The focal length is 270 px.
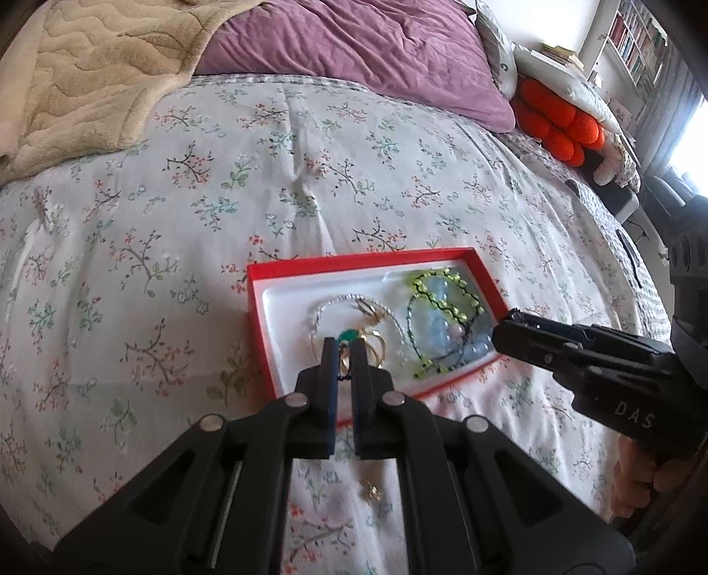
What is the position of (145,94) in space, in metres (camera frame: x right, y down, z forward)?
(-0.249, -0.233, 0.215)

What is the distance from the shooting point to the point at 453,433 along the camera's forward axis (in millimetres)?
67

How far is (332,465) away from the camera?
0.143 m

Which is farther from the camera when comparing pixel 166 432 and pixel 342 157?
pixel 342 157

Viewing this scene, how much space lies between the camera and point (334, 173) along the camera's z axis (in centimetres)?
27.3

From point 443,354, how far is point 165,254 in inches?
8.61

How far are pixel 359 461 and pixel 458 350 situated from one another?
0.099m

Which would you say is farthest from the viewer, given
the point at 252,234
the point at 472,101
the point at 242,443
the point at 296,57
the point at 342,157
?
the point at 472,101

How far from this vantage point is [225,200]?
23.5 cm

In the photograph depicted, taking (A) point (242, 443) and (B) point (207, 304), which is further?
(B) point (207, 304)

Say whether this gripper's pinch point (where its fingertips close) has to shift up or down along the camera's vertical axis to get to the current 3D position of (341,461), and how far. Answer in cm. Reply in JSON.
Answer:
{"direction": "down", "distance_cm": 8.2}

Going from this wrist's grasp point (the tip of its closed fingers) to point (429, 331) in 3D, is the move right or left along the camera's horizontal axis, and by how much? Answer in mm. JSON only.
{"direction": "right", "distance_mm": 58}

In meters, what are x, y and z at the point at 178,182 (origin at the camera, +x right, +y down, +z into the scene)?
(-0.171, -0.100, 0.234)

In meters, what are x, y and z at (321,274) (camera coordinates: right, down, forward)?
(-0.013, -0.003, 0.169)

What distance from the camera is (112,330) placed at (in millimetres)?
143

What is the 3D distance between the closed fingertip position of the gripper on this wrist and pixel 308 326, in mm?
32

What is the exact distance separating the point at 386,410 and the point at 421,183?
303 mm

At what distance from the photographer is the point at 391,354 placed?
0.527 ft

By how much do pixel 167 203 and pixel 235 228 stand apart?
8.3 centimetres

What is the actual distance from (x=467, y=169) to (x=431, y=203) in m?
0.117

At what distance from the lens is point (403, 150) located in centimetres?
32.1

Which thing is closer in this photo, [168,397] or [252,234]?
[168,397]

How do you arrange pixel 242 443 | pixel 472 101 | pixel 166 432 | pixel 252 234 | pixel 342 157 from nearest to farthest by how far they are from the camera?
pixel 242 443
pixel 166 432
pixel 252 234
pixel 342 157
pixel 472 101

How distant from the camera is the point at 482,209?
33.8cm

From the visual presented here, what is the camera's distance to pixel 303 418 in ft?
0.245

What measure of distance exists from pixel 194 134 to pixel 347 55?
0.367 meters

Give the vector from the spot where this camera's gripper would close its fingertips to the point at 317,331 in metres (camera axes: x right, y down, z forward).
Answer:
(-0.014, -0.005, 0.024)
